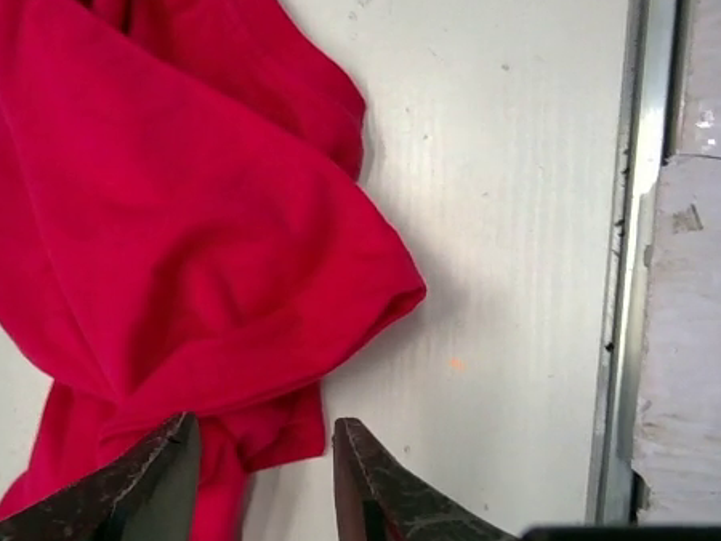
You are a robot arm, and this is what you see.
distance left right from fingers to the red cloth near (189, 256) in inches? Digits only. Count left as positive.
+1.3
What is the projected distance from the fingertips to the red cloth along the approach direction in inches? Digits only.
4.3
